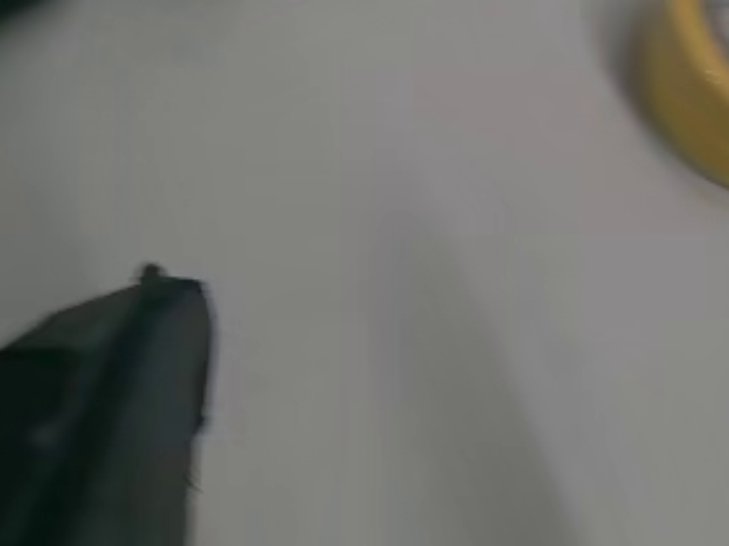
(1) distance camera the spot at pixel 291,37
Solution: 0.150 m.
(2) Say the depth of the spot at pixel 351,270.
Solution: 0.137 m.
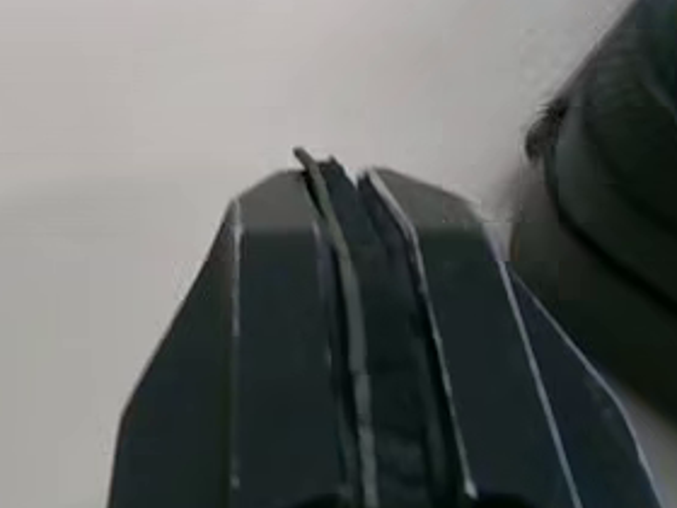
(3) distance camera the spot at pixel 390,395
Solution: 0.061 m.
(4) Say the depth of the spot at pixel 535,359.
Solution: 0.064 m.
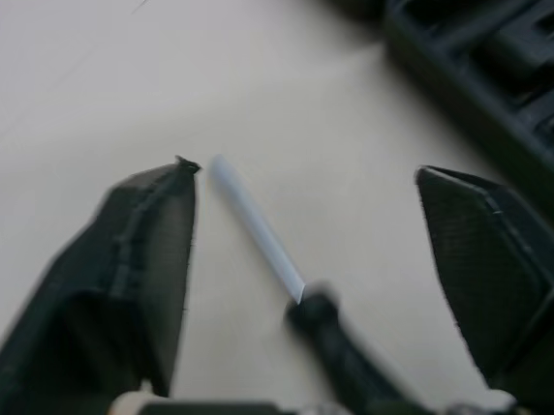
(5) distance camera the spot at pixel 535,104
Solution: 0.156 m.
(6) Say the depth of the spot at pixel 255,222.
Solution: 0.162 m.
